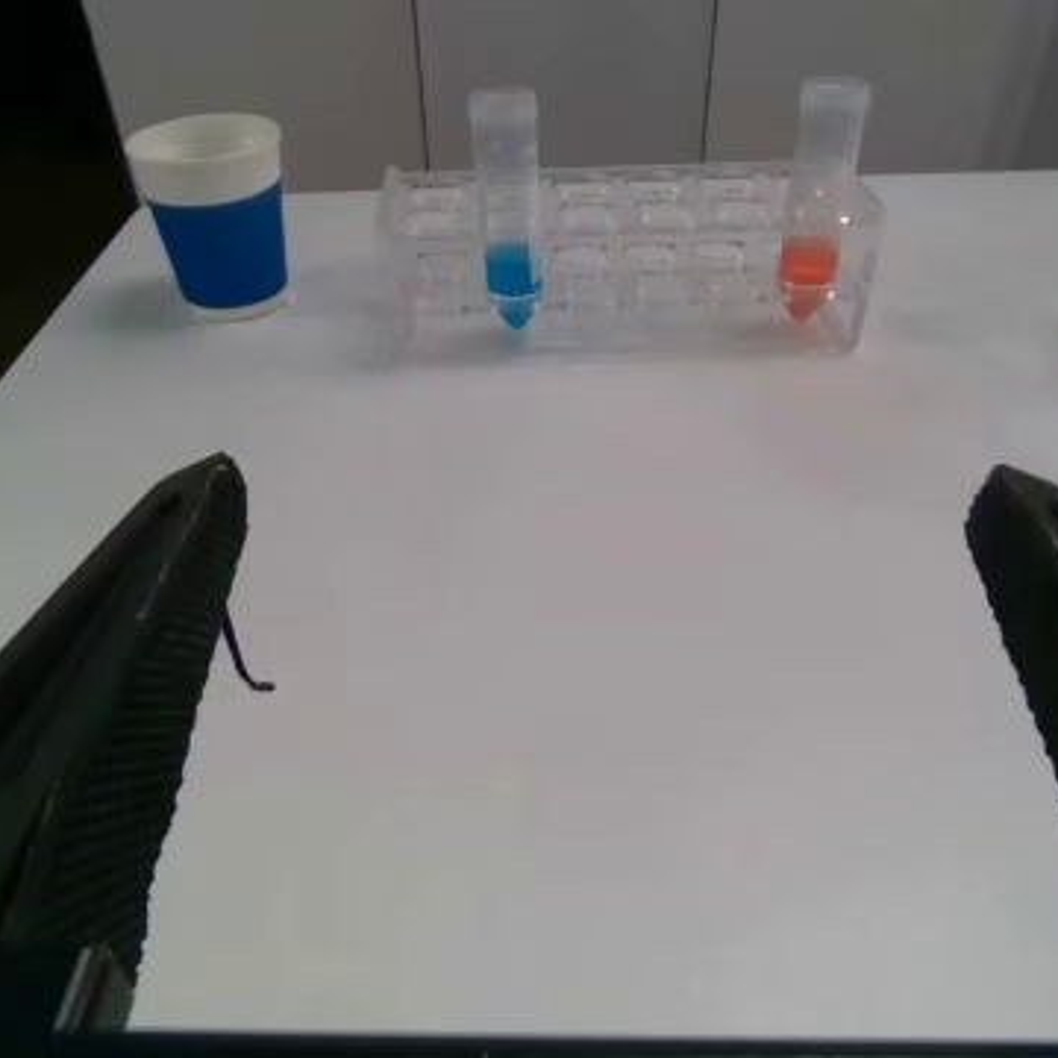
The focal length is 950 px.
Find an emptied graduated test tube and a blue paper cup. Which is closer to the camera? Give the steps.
Emptied graduated test tube: at (498, 104), depth ≈ 42.9 cm
Blue paper cup: at (218, 263), depth ≈ 49.7 cm
Depths: 42.9 < 49.7
Closer to the camera: emptied graduated test tube
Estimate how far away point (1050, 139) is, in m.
1.27
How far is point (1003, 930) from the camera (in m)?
0.25
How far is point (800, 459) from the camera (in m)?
0.41
